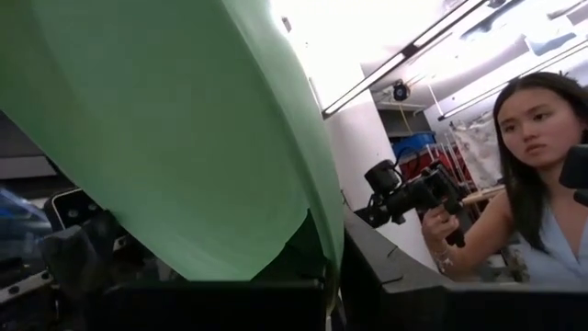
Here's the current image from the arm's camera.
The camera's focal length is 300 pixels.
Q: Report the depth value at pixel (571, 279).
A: 56.4 centimetres
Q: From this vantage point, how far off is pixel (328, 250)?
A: 6.8 centimetres
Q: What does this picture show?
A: It shows a close-up of a pale green object with a woman holding a black device in an indoor workspace.
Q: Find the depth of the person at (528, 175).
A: 62.9 centimetres
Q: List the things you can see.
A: Pale green object, woman, black handheld device, ceiling lights
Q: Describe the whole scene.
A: A large, smooth, pale green object fills much of the left side of the view, close to the camera. On the right, a woman with long dark hair and a light blue sleeveless top holds a black handheld device. Behind her is a cluttered indoor space with bright ceiling lights.
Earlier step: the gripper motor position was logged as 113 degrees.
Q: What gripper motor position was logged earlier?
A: The gripper motor position was logged as 113 degrees.
